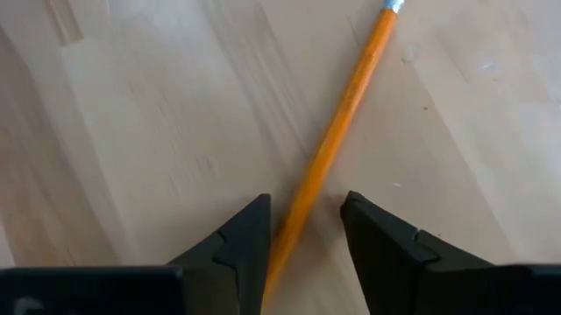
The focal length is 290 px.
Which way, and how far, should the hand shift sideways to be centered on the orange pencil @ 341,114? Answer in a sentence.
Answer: It's 0.8 centimetres right.
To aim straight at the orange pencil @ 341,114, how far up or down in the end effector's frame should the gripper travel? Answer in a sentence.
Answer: That's 3.6 centimetres up, gripper frame.
